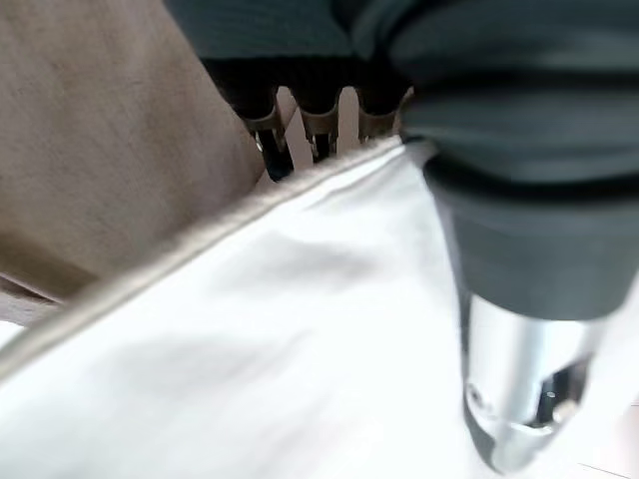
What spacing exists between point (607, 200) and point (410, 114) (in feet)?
0.140

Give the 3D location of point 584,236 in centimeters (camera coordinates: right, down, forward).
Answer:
(5.3, -0.4, 6.4)

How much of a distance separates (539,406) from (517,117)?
0.320ft

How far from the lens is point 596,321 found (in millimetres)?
81

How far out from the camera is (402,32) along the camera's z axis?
0.061 m

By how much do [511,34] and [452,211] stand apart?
0.123 feet

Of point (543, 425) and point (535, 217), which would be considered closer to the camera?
point (535, 217)

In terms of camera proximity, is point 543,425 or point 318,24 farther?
point 543,425

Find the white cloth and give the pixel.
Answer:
[250, 349]

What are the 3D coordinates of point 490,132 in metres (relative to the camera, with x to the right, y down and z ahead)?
(0.032, -0.024, 0.060)

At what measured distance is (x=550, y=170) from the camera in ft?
0.197

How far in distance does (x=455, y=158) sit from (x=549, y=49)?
0.025 metres

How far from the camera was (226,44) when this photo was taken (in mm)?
75

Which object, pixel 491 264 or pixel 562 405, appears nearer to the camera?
pixel 491 264

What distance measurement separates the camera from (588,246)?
0.218ft

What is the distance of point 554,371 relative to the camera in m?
0.092

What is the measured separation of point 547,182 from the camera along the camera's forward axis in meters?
0.062

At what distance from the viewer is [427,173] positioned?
0.265 ft
